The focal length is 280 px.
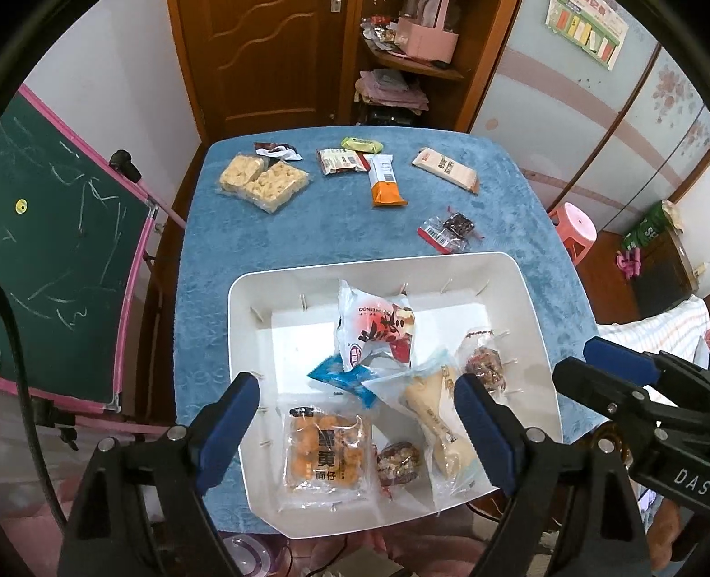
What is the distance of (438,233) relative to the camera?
1.323 ft

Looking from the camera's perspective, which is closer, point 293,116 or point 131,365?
point 131,365

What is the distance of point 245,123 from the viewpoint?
4.452ft

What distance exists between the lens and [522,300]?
28.1 cm

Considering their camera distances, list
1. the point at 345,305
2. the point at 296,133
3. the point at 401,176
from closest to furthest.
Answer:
the point at 345,305
the point at 401,176
the point at 296,133

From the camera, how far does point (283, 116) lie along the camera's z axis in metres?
1.370

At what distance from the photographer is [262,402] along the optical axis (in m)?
0.274

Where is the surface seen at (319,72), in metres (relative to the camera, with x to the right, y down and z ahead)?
(-0.183, -1.157, 1.138)

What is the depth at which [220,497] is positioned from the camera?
8.71 inches

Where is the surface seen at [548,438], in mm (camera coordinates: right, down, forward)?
(62, 46, 62)

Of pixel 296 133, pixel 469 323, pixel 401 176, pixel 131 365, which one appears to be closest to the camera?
pixel 469 323

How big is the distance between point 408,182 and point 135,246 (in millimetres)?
606

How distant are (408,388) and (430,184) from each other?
357 mm

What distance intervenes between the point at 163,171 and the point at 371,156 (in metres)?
1.138

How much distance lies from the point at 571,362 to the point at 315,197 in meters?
0.396

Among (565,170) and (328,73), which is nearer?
(565,170)

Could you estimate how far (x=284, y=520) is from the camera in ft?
0.604

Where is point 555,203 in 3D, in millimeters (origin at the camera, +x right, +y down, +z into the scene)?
(1153, -506, 1238)

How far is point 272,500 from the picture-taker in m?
0.204

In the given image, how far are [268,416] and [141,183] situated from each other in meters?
0.633

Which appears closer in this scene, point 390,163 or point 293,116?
point 390,163

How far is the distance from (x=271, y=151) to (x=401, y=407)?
43.8 cm

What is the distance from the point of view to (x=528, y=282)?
38.4 cm
